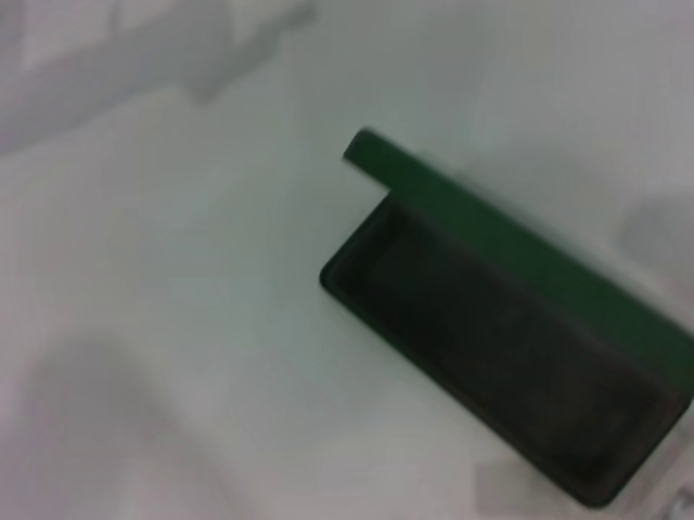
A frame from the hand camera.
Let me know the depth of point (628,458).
About 10.4 in
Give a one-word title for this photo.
Container
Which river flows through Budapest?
The Danube
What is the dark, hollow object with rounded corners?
An open, empty case
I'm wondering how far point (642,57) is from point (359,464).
About 9.3 in
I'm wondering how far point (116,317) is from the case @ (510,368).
About 8.4 in
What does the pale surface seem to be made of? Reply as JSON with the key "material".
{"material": "unclear, smooth and whitish"}
